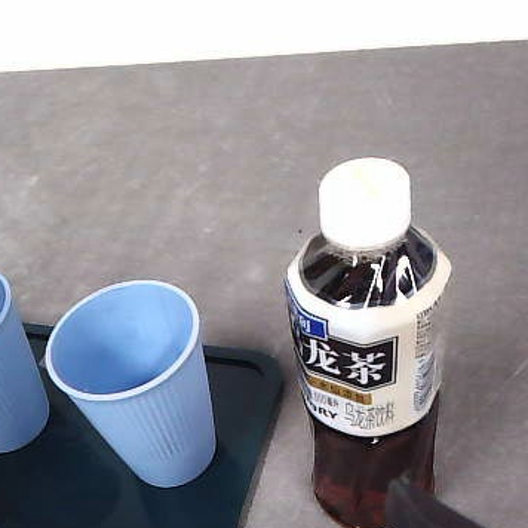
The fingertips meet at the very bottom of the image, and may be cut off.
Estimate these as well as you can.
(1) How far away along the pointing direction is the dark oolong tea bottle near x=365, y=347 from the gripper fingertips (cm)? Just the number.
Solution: 12.4
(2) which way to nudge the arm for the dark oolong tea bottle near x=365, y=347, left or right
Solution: right
